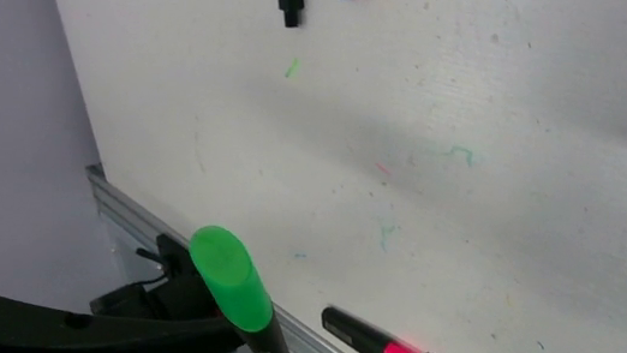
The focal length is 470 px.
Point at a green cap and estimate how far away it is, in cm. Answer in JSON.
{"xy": [224, 263], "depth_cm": 14.0}
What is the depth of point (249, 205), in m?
0.444
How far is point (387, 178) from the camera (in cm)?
31.3
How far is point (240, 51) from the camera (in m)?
0.357
